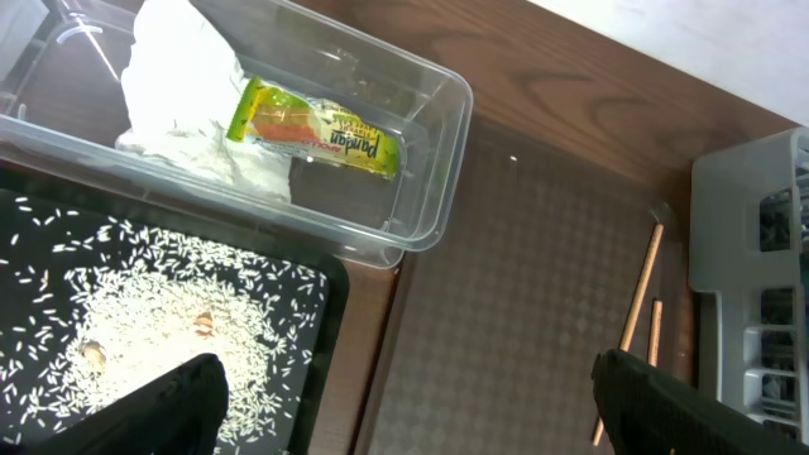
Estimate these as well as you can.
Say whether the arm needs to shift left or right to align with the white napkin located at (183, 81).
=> Left, no doubt.
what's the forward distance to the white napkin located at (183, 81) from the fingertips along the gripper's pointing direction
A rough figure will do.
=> 24 centimetres or so.
